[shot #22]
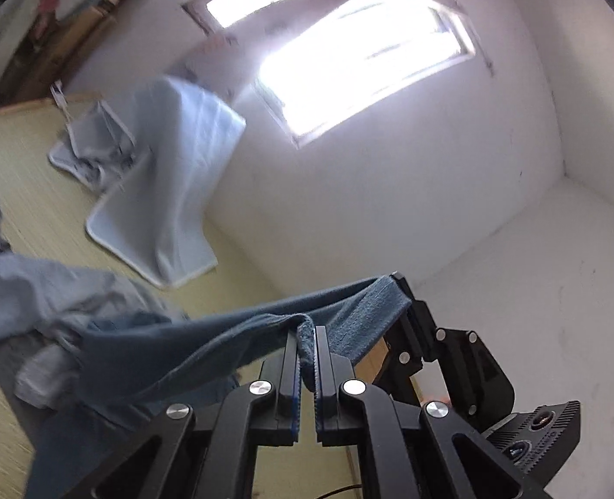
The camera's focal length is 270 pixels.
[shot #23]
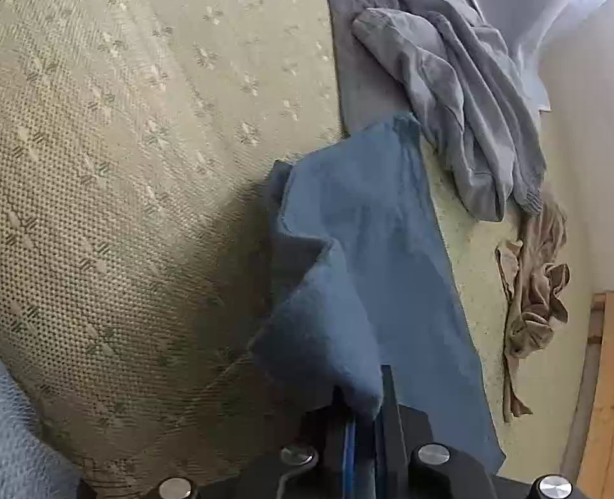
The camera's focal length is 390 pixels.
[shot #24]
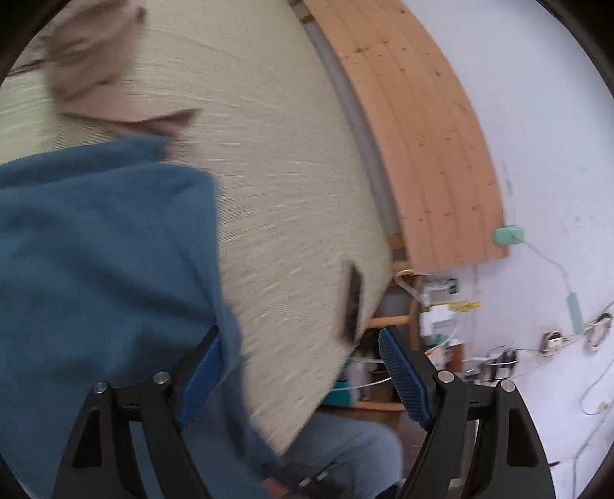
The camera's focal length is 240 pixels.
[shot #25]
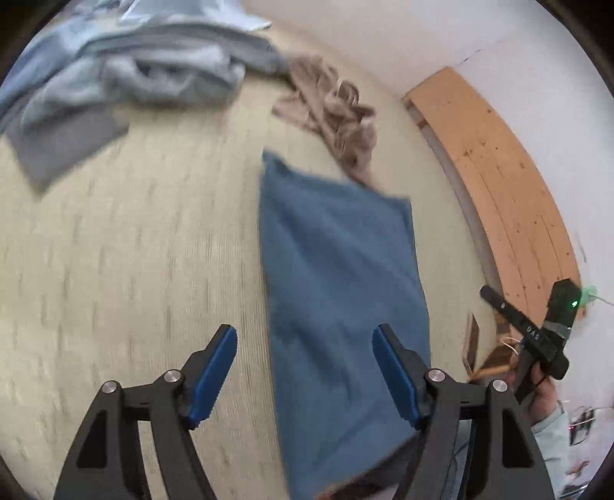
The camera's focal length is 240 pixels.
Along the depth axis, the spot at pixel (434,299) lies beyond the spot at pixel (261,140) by 127 millimetres.
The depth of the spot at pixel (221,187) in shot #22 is 1185 millimetres.
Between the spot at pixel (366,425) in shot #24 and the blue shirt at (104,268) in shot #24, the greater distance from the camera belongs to the spot at pixel (366,425) in shot #24.
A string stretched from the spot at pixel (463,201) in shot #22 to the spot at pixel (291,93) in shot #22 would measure 1122 millimetres.
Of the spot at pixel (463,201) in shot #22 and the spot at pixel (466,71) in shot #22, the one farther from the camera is the spot at pixel (463,201) in shot #22.
